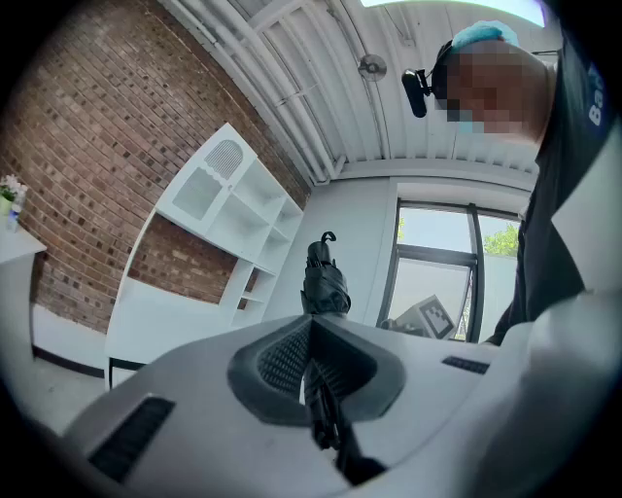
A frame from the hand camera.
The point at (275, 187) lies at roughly 114 cm from the camera.
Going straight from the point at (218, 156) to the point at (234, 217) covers 47 cm.
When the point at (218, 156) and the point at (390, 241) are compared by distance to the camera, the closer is the point at (218, 156).
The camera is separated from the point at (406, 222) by 155 cm.
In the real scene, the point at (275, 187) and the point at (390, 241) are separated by 111 cm, point to point.
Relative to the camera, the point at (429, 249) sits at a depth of 125 cm.
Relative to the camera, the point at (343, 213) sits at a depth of 162 cm.
